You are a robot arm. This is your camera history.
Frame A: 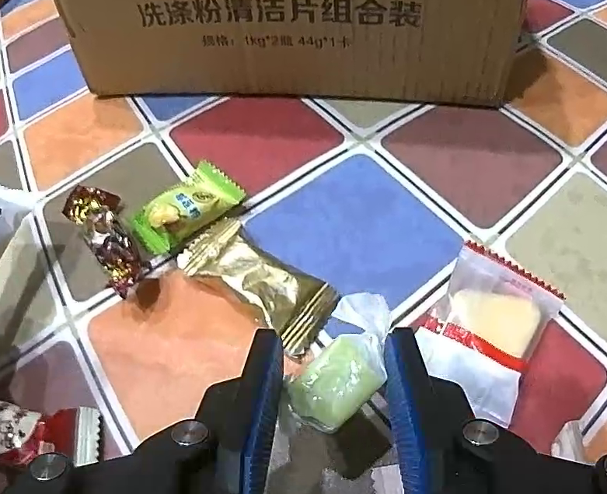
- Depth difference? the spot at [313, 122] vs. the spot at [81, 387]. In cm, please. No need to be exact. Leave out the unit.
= 7
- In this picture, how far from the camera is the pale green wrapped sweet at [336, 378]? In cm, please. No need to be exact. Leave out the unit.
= 12
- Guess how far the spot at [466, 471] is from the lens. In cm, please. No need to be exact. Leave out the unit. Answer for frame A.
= 7
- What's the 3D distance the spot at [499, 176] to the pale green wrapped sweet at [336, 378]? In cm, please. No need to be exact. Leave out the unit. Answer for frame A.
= 13
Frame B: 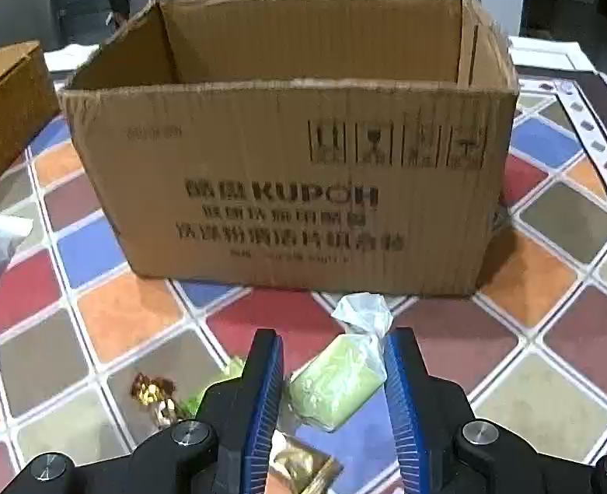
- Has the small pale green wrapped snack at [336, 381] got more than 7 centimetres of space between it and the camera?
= yep
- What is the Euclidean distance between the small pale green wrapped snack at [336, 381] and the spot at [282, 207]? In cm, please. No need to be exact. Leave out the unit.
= 14
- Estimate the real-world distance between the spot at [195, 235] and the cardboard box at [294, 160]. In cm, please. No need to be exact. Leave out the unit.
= 9
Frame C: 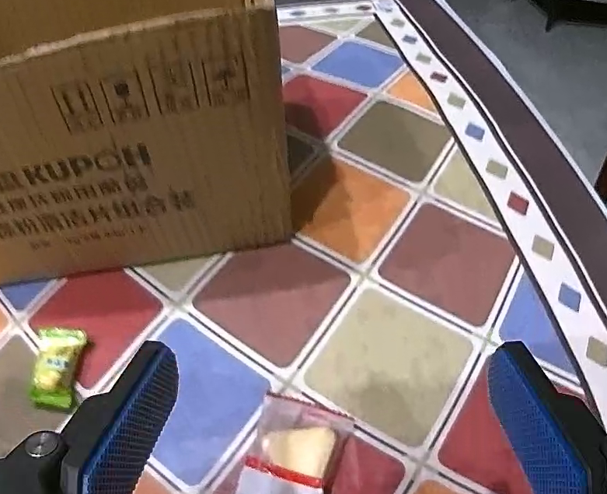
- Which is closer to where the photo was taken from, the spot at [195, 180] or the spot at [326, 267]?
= spot at [195, 180]
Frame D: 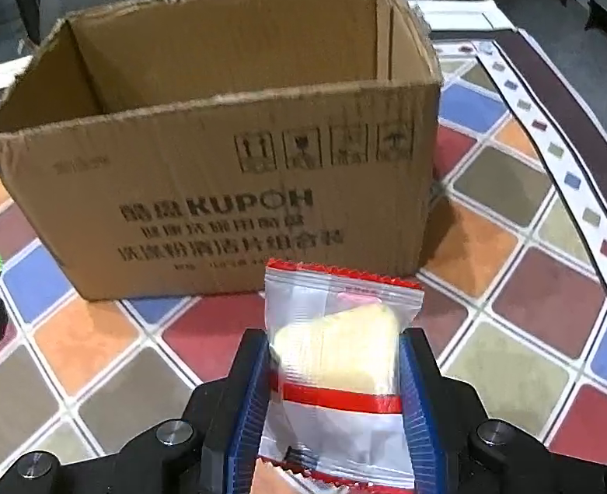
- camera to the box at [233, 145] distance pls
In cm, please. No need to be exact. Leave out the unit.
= 21
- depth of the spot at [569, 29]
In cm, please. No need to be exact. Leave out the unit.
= 198
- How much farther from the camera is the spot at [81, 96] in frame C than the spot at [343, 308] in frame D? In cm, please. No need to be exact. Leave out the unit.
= 5
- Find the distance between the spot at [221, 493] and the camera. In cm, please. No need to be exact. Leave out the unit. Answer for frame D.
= 7
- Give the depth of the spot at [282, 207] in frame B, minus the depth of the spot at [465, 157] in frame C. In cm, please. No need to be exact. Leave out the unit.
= -7
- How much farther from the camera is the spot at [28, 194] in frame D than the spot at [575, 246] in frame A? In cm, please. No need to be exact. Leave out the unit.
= 5
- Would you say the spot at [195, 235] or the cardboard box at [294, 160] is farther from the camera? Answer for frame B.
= spot at [195, 235]
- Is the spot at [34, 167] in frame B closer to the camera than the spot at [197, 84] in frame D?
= nope
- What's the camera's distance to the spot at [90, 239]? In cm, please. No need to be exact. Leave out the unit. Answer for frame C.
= 24
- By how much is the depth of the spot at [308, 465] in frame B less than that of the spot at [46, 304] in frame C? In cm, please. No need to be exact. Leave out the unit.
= 4
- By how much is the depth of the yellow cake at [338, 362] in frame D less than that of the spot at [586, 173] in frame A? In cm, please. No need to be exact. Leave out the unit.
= 8
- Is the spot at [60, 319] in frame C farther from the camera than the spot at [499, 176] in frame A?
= yep
